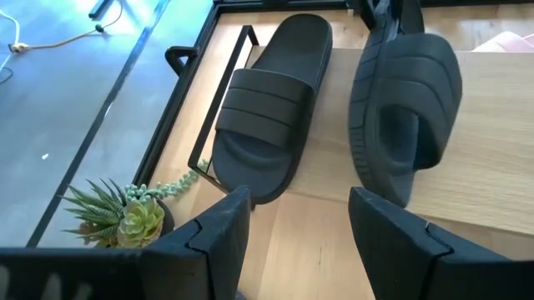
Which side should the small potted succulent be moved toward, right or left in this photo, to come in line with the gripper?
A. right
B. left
A. right
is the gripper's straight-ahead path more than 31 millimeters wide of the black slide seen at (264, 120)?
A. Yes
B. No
B. No
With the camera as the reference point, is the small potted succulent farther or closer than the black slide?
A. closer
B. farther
B. farther
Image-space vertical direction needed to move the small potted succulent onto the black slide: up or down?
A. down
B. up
B. up
